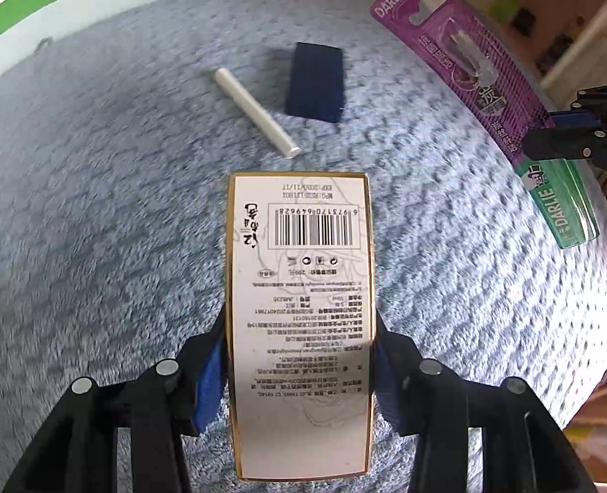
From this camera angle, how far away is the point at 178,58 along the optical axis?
0.238m

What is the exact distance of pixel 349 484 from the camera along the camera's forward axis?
151 mm

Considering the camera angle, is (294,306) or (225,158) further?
(225,158)

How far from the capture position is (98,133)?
0.203 meters

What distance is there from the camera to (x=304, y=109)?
0.231m

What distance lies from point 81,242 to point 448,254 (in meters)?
0.277

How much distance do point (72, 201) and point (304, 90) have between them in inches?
8.46

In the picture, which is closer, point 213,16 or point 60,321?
point 60,321

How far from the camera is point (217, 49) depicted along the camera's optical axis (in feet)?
0.807

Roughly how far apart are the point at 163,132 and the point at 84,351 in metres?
0.176

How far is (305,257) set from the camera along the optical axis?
10.0cm

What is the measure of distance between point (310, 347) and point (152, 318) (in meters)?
0.124

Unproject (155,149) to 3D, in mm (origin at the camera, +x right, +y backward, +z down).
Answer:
(-115, -205, -75)

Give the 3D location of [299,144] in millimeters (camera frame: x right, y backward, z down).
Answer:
(-3, -222, -78)

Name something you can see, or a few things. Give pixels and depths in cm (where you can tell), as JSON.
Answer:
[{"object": "purple-and-green toothbrush blister pack", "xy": [483, 87]}, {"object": "white tube", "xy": [256, 112], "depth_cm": 22.3}, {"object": "blue textured mat", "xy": [54, 277], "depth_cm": 16.5}]

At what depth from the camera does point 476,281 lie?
21.0 centimetres

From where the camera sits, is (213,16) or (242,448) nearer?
(242,448)

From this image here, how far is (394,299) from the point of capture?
0.645 ft
